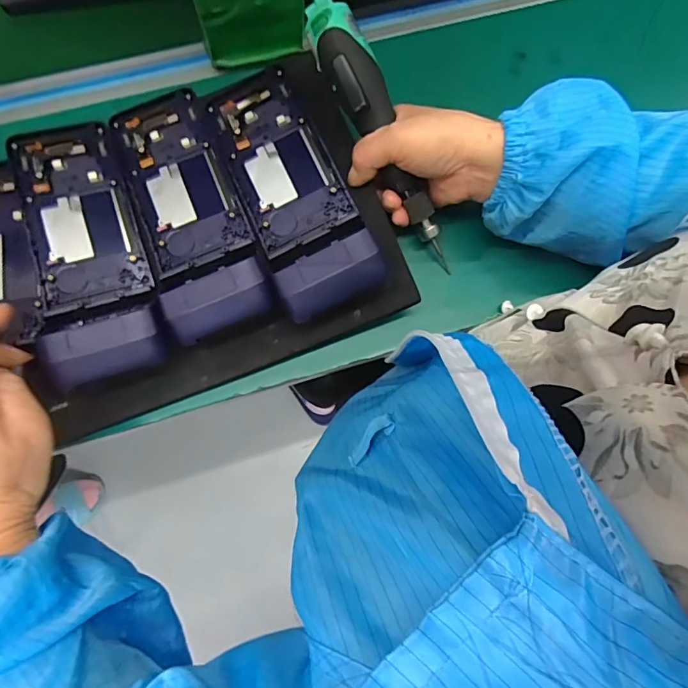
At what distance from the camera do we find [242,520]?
43.16 inches

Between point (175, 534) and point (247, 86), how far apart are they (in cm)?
96.1

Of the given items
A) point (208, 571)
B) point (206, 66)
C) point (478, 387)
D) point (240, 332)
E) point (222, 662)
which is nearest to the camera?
point (478, 387)

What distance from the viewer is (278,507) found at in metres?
1.118

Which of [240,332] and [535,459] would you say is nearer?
[535,459]

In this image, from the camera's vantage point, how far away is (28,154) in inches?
15.21

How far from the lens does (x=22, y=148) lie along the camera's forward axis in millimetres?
387

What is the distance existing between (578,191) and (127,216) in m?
0.352

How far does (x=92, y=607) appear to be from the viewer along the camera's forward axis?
270 millimetres

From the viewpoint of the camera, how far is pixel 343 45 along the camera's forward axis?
13.18 inches

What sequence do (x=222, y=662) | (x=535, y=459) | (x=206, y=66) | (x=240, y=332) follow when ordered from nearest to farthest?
(x=535, y=459)
(x=222, y=662)
(x=240, y=332)
(x=206, y=66)

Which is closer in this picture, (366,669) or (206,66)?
(366,669)

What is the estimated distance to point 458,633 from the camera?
0.122 meters

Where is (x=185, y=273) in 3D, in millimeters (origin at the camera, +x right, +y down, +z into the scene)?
(-125, -56, 366)

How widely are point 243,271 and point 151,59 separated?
274 millimetres

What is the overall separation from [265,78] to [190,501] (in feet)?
3.105

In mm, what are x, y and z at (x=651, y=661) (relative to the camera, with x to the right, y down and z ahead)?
(76, 78, 114)

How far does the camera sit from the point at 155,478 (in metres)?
1.065

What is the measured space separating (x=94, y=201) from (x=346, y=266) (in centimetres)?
22.9

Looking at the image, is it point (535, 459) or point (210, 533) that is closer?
point (535, 459)

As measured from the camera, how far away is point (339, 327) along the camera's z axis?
0.374 metres

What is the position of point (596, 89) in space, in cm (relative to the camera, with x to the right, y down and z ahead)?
(17.5, -17.6, 32.2)

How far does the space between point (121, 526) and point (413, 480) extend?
3.331 ft
